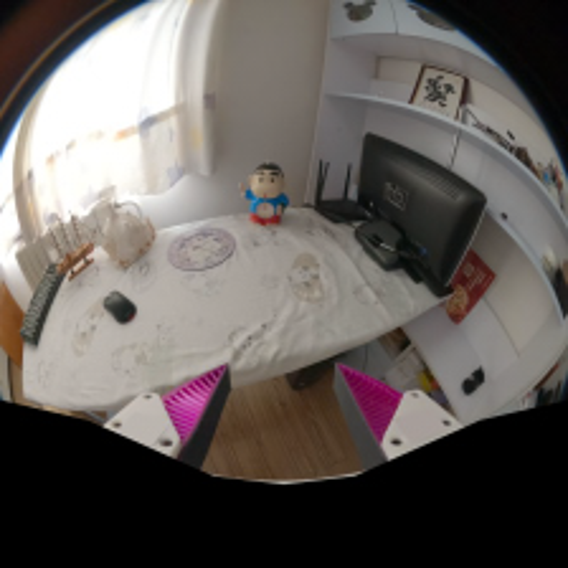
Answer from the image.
How far is it from the spot near x=254, y=318 over to the mouse near x=120, y=308 (m)?

About 0.349 metres.

Find the distance between pixel x=128, y=343 and the camera. Give it in m.

About 0.401 metres.

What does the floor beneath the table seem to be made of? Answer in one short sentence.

The floor seems to be made of wood or wood-look boards.

Distance of pixel x=341, y=308 from the lens (m)?

About 0.556 metres.

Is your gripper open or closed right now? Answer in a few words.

Open, with the fingers apart.

What's the range from the camera to the spot near x=254, y=318 (m)?

About 0.506 metres.

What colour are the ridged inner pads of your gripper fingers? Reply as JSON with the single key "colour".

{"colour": "magenta"}

